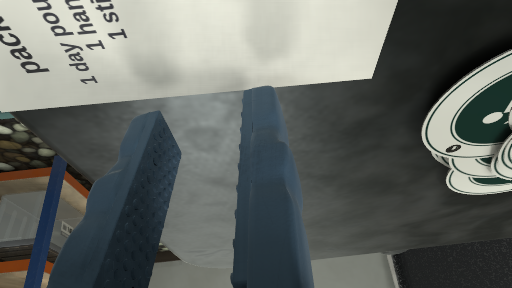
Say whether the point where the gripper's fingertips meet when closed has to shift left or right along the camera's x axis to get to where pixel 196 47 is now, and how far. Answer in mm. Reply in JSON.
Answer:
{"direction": "left", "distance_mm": 18}

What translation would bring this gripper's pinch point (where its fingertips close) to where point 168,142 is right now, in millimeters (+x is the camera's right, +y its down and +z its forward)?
(-30, 10, 0)

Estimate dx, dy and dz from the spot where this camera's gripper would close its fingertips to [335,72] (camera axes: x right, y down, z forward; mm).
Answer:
(33, -17, 6)

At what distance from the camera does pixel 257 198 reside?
86 millimetres

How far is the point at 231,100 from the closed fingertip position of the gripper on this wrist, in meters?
0.020

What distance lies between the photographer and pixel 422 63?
0.471ft

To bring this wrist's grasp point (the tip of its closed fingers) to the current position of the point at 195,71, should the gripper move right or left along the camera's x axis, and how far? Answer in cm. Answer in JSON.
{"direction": "left", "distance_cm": 2.0}

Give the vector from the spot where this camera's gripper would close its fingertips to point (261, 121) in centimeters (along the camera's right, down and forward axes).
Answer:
(0.4, 0.4, -2.5)

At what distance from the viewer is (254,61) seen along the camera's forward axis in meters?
0.134

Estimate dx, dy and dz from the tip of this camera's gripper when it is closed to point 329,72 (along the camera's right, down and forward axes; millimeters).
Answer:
(31, -17, 6)

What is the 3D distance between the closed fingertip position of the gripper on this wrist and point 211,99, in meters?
0.023

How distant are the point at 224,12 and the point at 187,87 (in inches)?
1.49

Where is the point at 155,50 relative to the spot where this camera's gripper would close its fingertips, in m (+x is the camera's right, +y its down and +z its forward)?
(-0.032, -0.021, -0.011)

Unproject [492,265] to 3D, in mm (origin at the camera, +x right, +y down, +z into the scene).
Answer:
(535, 275, 830)

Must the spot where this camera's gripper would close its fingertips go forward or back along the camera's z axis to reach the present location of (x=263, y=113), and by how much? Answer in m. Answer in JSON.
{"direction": "back", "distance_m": 0.022}

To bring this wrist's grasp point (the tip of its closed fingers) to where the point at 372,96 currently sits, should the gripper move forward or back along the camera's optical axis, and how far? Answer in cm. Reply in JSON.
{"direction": "forward", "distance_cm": 2.2}

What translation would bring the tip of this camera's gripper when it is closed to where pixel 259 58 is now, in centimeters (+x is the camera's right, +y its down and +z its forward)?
(0.4, -2.0, -0.4)

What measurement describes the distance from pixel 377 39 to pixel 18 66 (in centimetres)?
12.5

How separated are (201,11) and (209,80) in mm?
32

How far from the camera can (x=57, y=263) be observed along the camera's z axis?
8.7 cm
